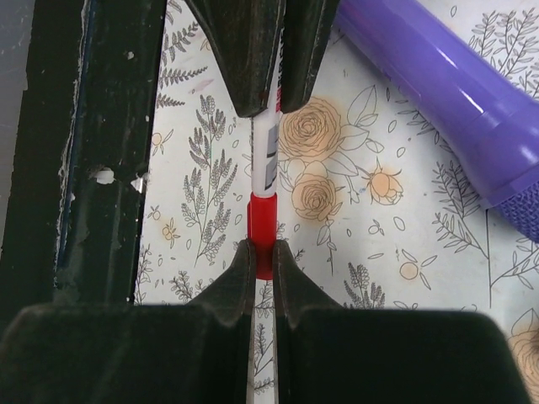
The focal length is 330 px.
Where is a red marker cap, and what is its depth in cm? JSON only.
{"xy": [261, 208], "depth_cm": 13.0}
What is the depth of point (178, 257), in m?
0.213
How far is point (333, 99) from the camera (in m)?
0.195
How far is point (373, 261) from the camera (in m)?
0.181
